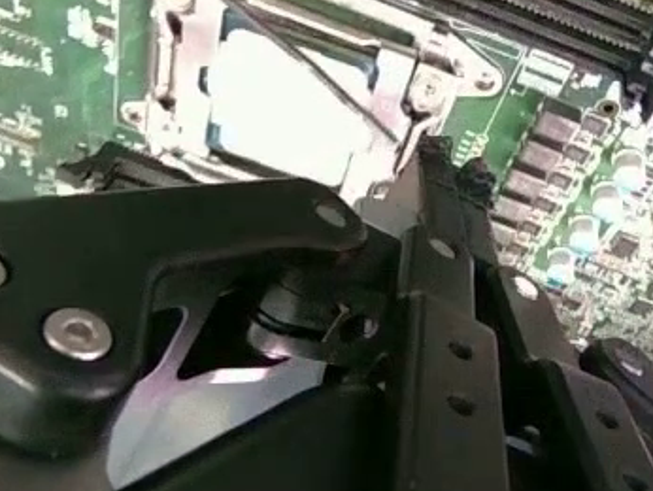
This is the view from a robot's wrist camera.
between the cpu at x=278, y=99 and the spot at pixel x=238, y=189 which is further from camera the cpu at x=278, y=99
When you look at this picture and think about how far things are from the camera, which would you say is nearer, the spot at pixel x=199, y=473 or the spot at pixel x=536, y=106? the spot at pixel x=199, y=473
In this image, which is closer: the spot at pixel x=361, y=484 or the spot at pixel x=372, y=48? the spot at pixel x=361, y=484
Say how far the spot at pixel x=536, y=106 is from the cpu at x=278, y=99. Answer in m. 0.069 m
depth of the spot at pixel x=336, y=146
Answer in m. 0.211 m
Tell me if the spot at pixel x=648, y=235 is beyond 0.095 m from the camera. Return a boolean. true
